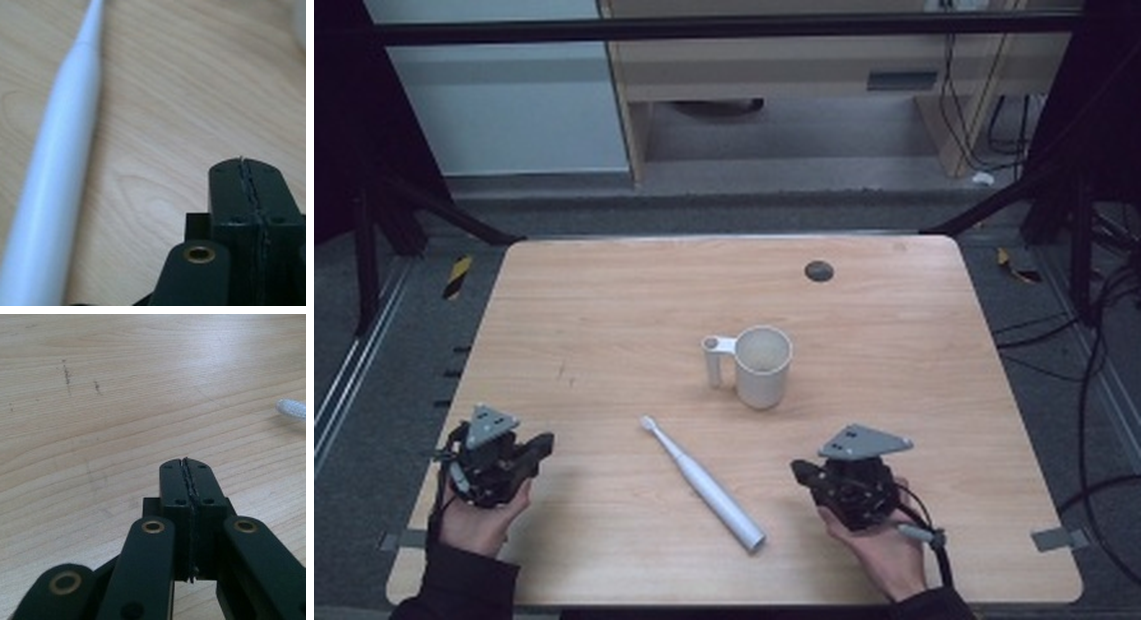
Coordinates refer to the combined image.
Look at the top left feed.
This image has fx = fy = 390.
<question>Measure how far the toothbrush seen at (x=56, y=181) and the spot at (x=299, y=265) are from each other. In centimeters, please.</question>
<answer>About 12.6 cm.</answer>
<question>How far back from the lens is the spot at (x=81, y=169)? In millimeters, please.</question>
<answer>About 185 mm.</answer>
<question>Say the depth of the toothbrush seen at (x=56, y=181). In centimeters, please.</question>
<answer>About 17.4 cm.</answer>
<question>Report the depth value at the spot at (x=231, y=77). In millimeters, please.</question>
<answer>About 209 mm.</answer>
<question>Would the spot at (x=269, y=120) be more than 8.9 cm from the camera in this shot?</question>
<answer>Yes.</answer>
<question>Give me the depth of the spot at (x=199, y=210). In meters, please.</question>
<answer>About 0.168 m.</answer>
